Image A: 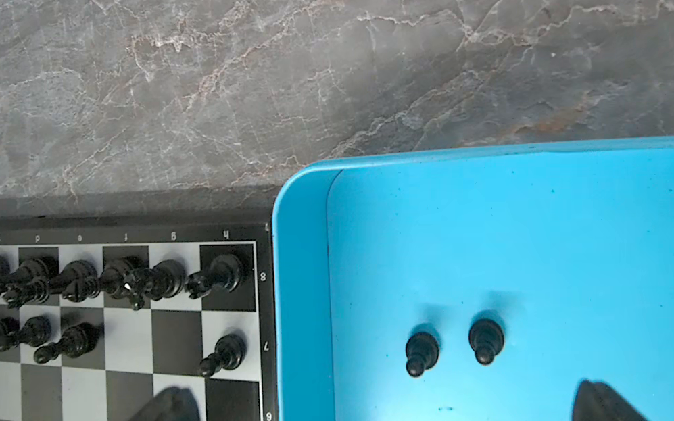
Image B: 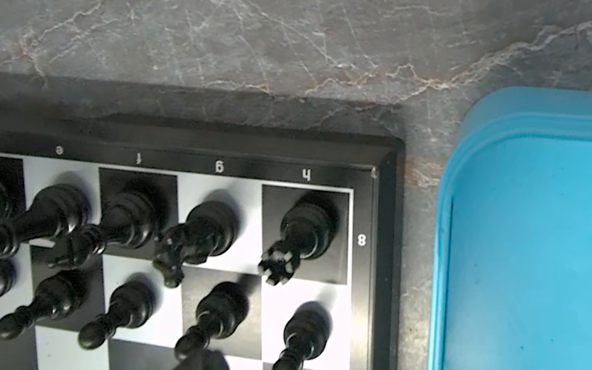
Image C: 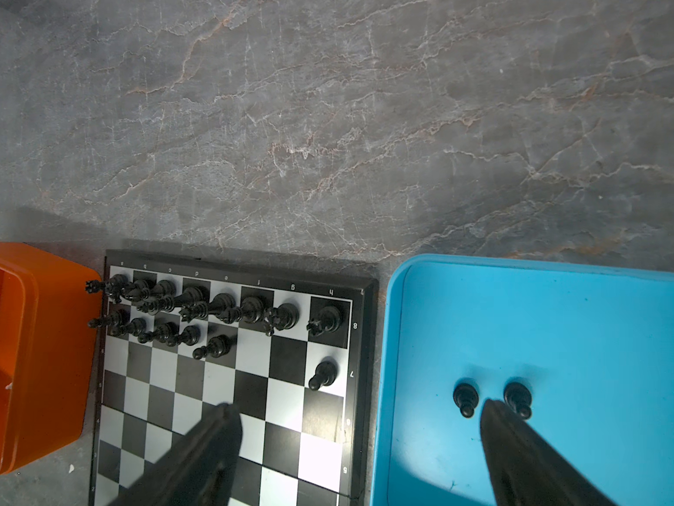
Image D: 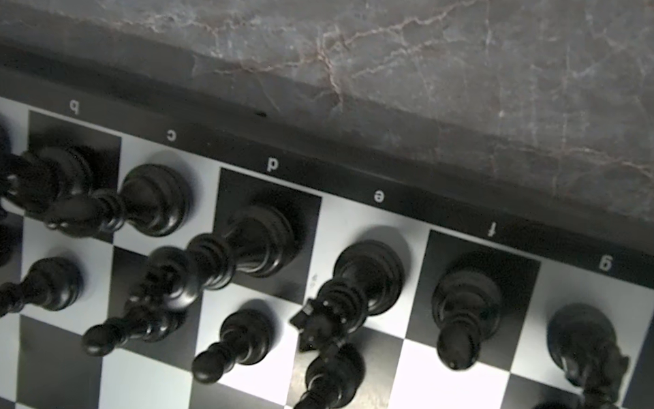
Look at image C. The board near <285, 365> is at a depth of 8.9 inches.
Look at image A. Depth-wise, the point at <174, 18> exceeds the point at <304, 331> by 2.2 inches.
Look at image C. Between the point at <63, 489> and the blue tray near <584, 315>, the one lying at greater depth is the point at <63, 489>.
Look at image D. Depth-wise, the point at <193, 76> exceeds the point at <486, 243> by 1.8 inches.
